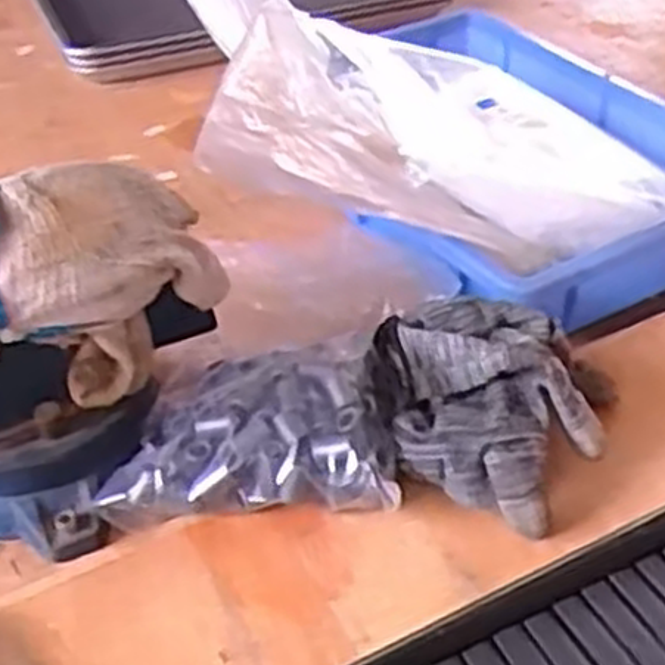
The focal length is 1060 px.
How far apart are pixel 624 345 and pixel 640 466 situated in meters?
0.092

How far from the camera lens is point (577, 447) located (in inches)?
20.56

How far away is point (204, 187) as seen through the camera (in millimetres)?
816

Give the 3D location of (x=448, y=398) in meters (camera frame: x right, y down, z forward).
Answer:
(0.059, 0.033, 0.536)

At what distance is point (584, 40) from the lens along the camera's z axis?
986mm

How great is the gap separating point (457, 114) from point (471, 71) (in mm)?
46

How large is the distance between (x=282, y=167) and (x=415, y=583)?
9.45 inches

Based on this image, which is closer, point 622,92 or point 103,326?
point 103,326

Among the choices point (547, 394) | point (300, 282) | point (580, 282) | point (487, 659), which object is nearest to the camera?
point (487, 659)

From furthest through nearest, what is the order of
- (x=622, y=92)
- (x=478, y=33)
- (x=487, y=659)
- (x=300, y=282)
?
(x=478, y=33) > (x=622, y=92) > (x=300, y=282) > (x=487, y=659)

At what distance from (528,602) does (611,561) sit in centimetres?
4.4

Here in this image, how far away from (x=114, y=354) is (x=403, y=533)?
16.8cm

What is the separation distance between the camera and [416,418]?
54.3 cm

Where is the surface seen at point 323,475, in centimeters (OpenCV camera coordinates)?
(-0.4, 6.8, 51.6)

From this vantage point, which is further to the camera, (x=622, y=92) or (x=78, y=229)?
(x=622, y=92)

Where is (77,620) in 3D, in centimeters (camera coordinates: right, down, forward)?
(-11.2, 12.6, 48.6)

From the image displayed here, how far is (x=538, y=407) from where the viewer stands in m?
0.514

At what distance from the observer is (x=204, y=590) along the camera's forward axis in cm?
49.9

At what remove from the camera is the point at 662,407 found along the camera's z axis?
0.574 metres

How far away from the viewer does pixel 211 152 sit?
604 millimetres

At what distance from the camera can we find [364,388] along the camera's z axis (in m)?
0.547

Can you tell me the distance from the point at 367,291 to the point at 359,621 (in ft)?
0.719

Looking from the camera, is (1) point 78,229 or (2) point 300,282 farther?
(2) point 300,282
